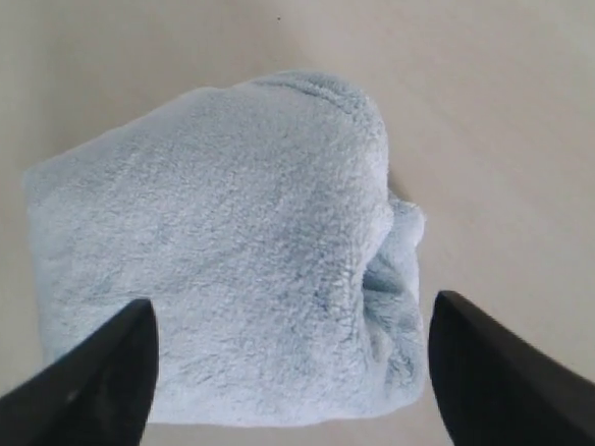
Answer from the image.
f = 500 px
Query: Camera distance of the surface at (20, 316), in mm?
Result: 347 mm
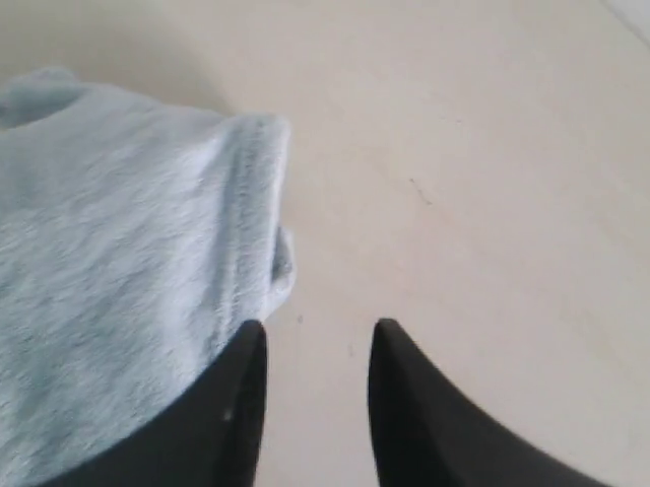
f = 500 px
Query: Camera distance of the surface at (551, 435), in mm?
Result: 340 mm
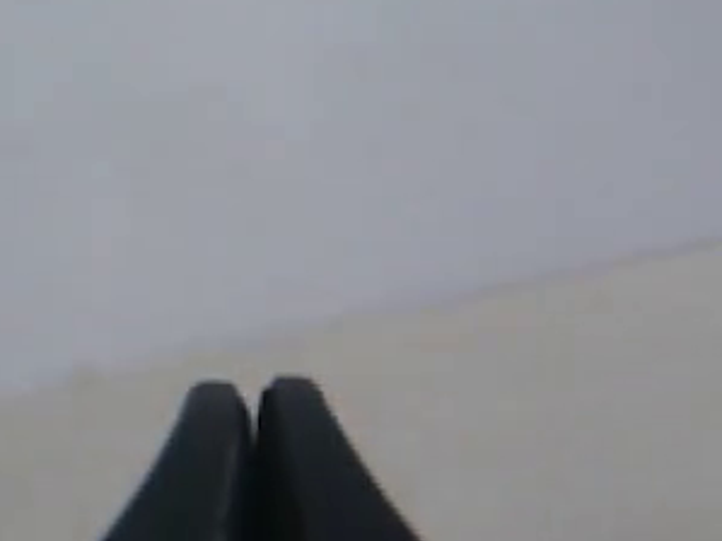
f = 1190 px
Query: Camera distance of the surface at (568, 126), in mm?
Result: 658 mm
